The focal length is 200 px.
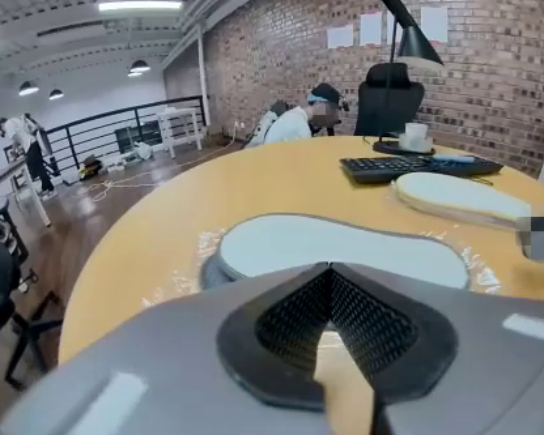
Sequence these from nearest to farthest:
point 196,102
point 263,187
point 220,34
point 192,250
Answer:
point 192,250 → point 263,187 → point 220,34 → point 196,102

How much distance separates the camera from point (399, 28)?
2.838 feet

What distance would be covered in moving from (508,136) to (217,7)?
15.592 feet

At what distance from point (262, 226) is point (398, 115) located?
1306 mm

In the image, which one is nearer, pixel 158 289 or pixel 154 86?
pixel 158 289

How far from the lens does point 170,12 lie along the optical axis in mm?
2507

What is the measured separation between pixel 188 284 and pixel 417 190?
1.191 ft

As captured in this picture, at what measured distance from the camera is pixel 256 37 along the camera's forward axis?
212.3 centimetres

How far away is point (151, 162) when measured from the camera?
330.0cm

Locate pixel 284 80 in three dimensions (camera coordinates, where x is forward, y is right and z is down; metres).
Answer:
(2.122, 0.078, -1.715)

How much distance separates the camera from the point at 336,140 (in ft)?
2.244

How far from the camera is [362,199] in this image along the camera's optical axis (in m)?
0.331

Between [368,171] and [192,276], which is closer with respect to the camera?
[192,276]

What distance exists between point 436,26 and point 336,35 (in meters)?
0.962

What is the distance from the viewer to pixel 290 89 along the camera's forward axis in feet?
6.926

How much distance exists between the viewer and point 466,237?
7.93 inches

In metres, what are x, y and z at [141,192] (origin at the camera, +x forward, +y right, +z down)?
(2.350, -1.610, -0.233)

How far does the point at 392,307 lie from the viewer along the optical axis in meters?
0.065

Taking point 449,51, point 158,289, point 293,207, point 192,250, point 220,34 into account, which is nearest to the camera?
point 158,289

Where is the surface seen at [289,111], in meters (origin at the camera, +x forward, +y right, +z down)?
(1.206, 0.094, -0.708)

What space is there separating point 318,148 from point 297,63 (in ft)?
6.474

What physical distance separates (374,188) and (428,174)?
0.114m
